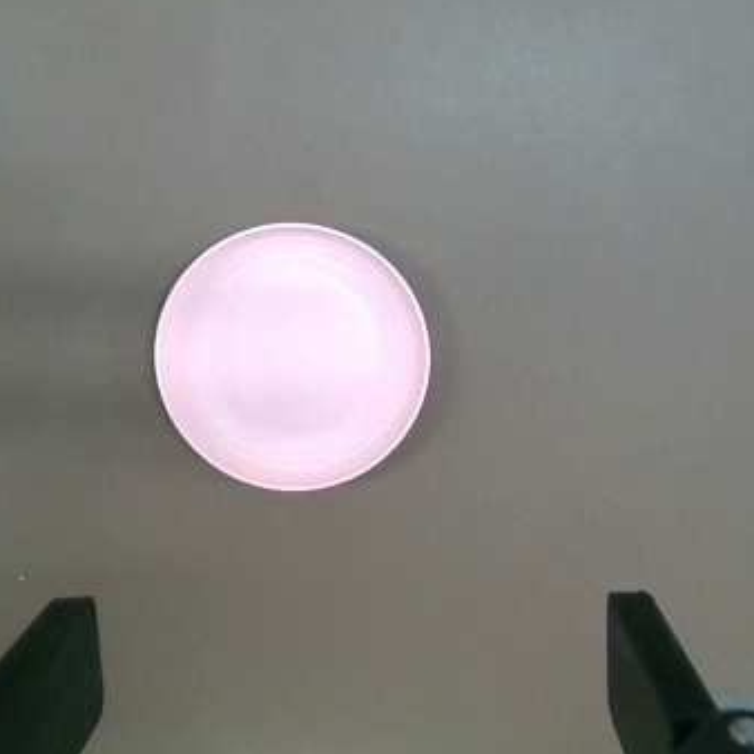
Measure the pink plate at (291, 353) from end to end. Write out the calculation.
Physical size: about 19.7 cm
Edge pixels: (156, 366), (429, 348)
Size in the image = sqrt((429 - 156)^2 + (366 - 348)^2) = 274 px
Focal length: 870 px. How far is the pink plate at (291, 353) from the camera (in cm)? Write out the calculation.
Distance = focal length * physical size / size in the image = 870 * 19.7 / 274 = 62.6 cm
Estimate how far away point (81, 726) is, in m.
0.140
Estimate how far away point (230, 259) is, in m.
0.621
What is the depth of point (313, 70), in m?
0.617
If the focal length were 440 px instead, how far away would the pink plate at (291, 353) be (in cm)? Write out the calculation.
Distance = focal length * physical size / size in the image = 440 * 19.7 / 274 = 31.6 cm
